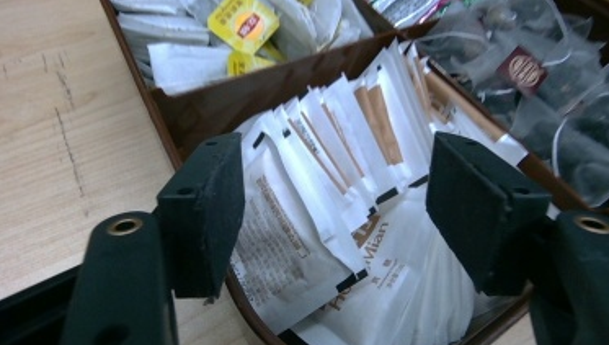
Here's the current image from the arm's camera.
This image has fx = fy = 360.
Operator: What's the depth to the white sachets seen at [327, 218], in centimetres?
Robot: 13.4cm
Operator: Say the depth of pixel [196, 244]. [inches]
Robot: 3.0in
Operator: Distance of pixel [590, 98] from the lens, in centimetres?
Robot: 16.1cm
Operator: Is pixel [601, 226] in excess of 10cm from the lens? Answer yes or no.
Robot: No
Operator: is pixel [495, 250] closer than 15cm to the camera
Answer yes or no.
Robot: Yes
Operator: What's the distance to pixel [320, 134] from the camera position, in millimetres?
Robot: 154mm
